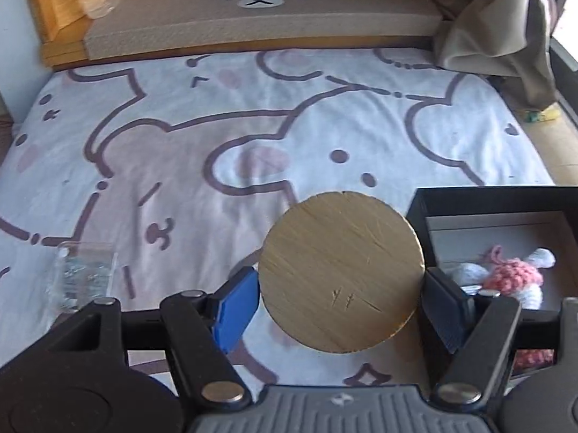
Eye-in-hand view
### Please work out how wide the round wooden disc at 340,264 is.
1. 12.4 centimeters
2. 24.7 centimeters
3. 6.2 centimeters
3

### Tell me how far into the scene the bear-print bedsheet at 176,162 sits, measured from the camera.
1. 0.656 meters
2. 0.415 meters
2

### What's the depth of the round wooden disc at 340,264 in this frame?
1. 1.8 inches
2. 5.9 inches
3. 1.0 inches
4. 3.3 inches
2

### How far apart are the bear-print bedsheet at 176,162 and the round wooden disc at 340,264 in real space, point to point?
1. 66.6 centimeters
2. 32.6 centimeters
2

